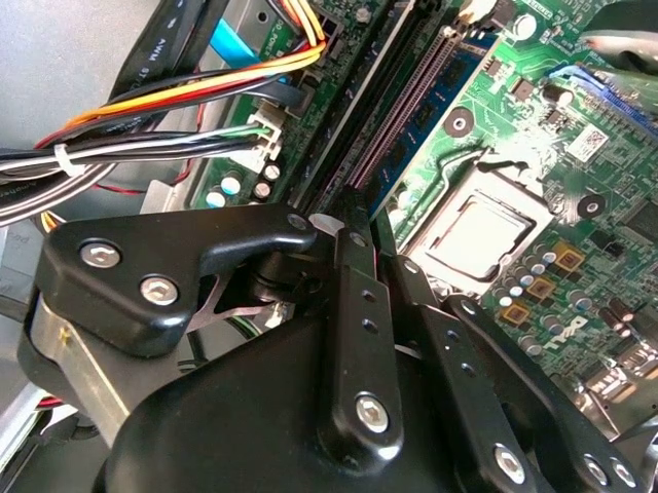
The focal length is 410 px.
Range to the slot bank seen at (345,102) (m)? About 0.143 meters from the camera.
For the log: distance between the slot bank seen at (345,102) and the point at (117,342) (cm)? Close to 10.7 centimeters.
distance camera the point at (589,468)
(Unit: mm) Maybe 79 millimeters.
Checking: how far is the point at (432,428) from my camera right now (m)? I'd estimate 0.078 meters.
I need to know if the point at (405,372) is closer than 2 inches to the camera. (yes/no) no
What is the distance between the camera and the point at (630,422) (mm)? The point at (630,422) sits about 217 millimeters away.
